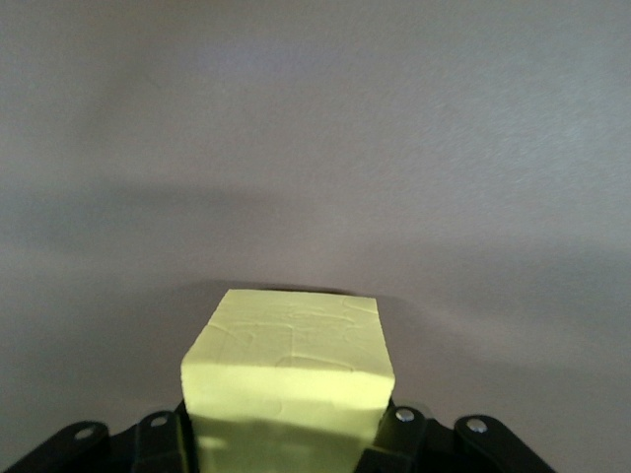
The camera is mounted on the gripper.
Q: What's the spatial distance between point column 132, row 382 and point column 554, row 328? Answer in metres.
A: 0.216 m
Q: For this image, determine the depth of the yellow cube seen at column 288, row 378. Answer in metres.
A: 0.111 m
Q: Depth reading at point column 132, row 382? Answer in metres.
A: 0.201 m
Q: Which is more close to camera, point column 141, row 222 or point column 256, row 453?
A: Point column 256, row 453
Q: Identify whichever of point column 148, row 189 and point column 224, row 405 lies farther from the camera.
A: Point column 148, row 189
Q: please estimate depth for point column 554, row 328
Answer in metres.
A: 0.183 m
